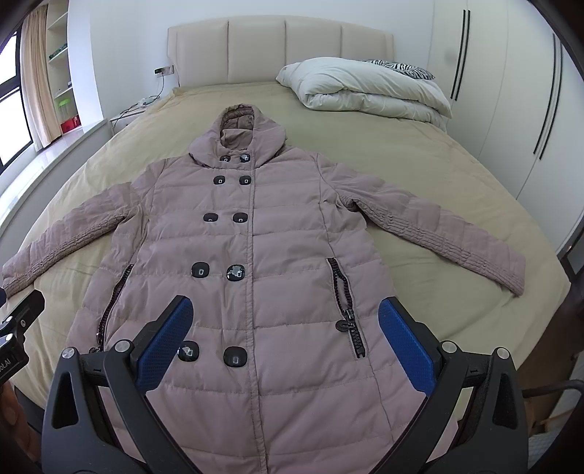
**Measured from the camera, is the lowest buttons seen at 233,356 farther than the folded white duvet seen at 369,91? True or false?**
False.

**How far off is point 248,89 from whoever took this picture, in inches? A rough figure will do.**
It's about 48 inches away.

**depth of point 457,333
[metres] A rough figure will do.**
About 0.23 metres from the camera.

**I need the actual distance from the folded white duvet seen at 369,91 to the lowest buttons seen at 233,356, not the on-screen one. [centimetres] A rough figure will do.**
Straight line: 112 centimetres.

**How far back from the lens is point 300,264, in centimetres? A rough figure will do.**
Its depth is about 28 centimetres.

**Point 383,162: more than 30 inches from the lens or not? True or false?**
False.

